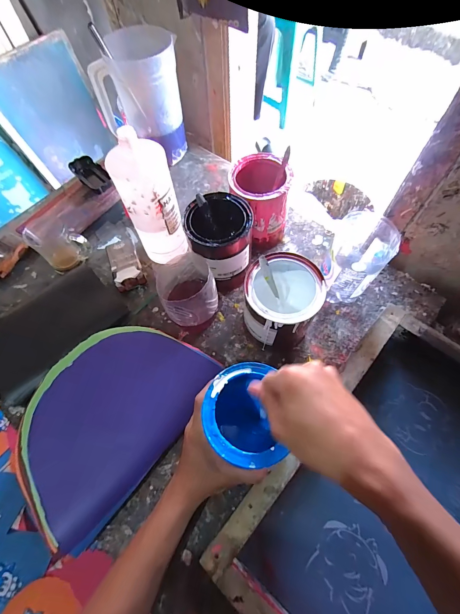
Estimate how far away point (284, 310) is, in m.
0.400
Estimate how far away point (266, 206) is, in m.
0.490
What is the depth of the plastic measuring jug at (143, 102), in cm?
63.0
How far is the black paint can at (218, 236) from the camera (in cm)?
50.3
